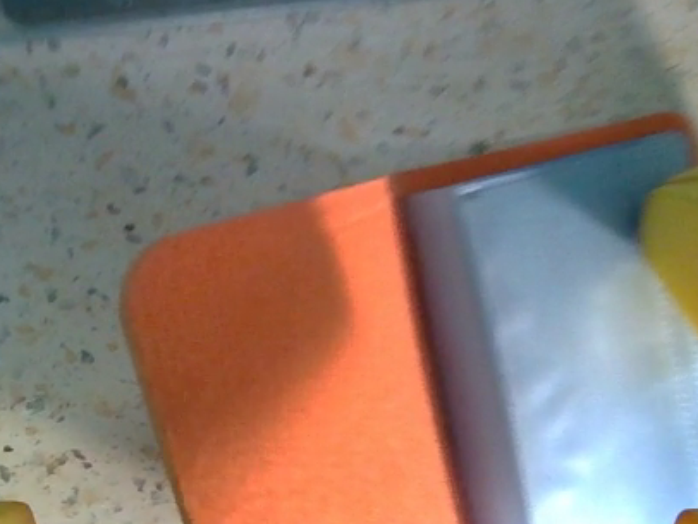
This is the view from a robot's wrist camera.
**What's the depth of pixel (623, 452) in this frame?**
About 131 millimetres.

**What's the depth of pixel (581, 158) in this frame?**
About 134 millimetres.

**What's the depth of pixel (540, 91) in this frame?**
About 139 millimetres.

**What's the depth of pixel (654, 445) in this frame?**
About 135 millimetres.

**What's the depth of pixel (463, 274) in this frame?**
About 117 millimetres.

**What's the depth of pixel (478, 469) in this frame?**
About 122 millimetres.

